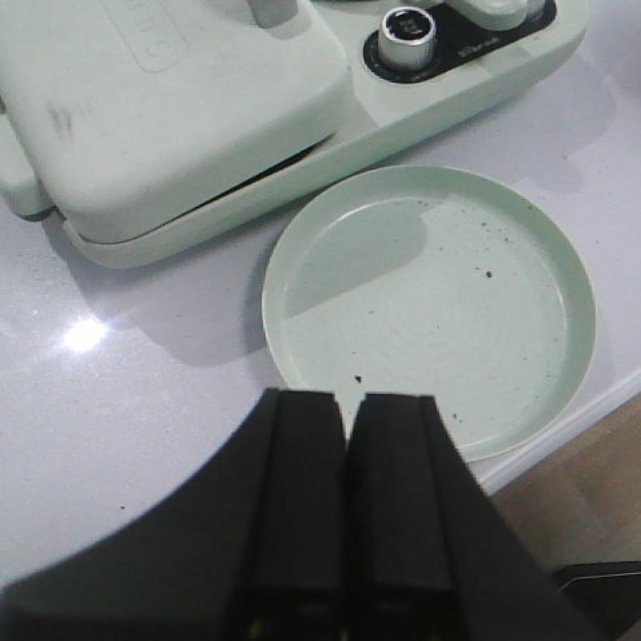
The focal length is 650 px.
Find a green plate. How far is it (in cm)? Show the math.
Position in the image: (419, 279)
Endpoints: (271, 259), (592, 352)
Apparent size = sqrt((592 - 271)^2 + (352 - 259)^2) = 334 px
Real size: about 18.4 cm
Distance from the camera = focal length * real size / apparent size = 650 * 18.4 / 334 = 35.8 cm
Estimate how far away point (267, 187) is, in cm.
35.4
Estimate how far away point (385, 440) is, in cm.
9.8
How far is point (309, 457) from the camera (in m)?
0.095
